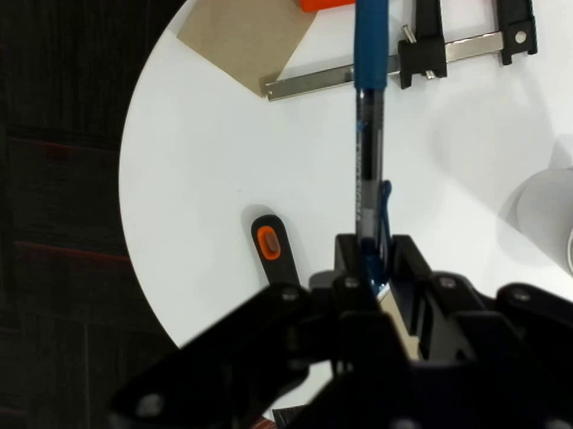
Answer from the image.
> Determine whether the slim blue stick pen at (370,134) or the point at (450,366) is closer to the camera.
The point at (450,366).
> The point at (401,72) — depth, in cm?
About 41 cm.
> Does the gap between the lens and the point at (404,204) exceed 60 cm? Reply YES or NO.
NO.
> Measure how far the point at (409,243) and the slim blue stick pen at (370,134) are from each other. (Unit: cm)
About 4 cm.
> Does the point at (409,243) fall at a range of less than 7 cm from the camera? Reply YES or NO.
NO.
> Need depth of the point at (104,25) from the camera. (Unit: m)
About 1.16 m.
